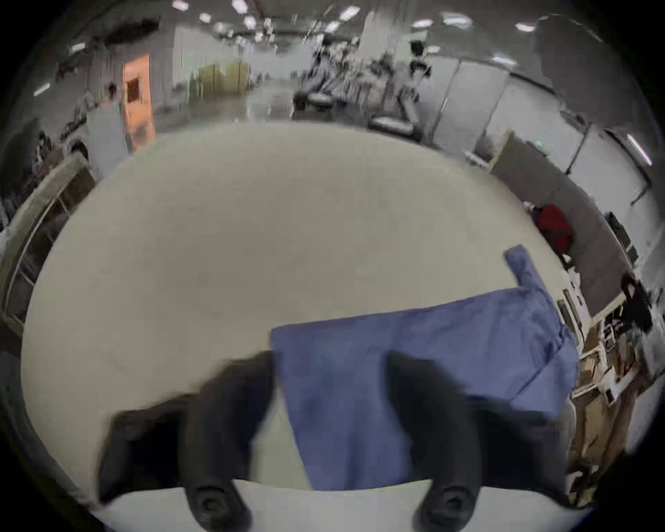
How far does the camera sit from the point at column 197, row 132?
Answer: approximately 21.2 in
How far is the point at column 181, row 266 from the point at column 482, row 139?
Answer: approximately 127.5 in
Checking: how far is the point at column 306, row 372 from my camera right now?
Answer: approximately 6.4 in
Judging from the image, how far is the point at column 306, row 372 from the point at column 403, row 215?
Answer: approximately 12.0 in
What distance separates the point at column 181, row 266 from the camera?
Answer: approximately 8.1 in
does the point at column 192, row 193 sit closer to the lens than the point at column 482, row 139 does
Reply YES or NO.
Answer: YES
